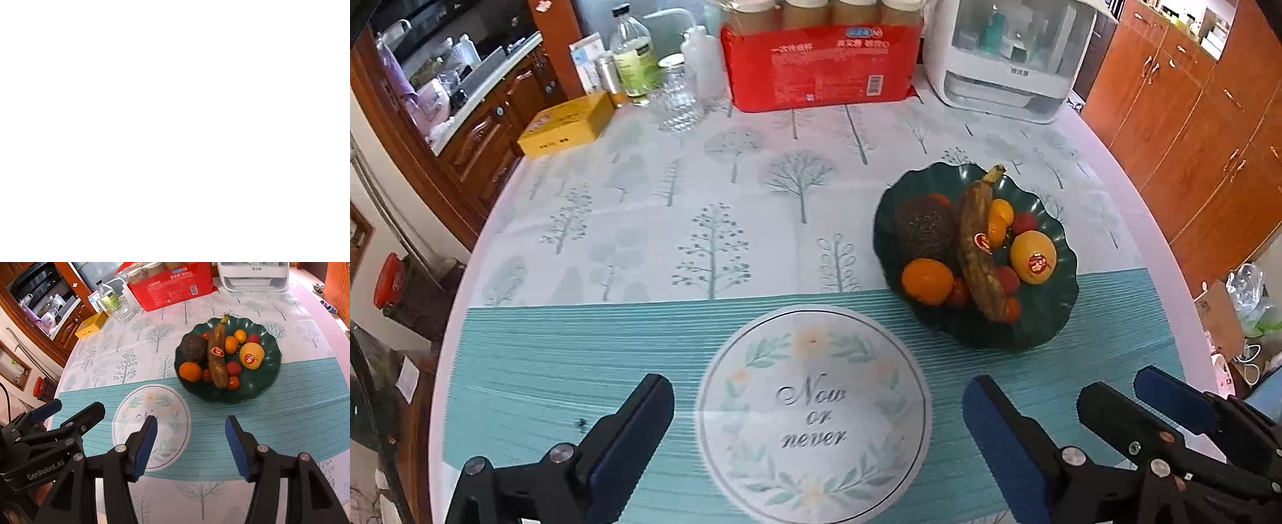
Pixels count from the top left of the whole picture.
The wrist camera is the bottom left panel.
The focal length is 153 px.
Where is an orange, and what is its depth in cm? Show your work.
Position in the image: (189, 371)
Edges: (179, 369), (201, 374)
Apparent size = sqrt((201 - 179)^2 + (374 - 369)^2) = 23 px
True size ≈ 4.7 cm
Depth = focal length * true size / apparent size = 153 * 4.7 / 23 = 31.3 cm
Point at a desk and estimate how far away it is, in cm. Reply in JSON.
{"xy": [315, 406], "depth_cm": 23.5}
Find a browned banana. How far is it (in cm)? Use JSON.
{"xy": [216, 357], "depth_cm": 29.6}
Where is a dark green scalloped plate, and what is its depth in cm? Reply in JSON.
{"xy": [265, 387], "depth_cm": 26.3}
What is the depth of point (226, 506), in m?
0.196
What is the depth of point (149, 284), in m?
0.428
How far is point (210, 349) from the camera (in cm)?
30.4
